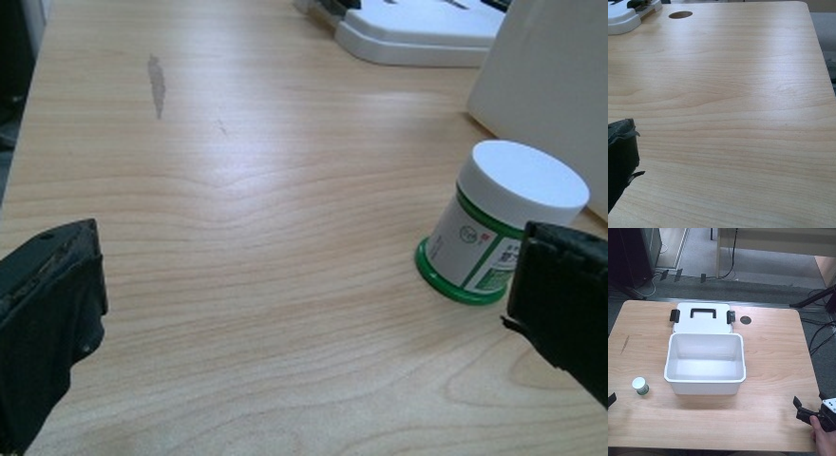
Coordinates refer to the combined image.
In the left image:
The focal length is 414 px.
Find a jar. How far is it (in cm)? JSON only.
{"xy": [502, 223], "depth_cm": 14.3}
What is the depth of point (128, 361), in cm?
12.7
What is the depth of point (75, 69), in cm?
26.8
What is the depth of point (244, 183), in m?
0.204
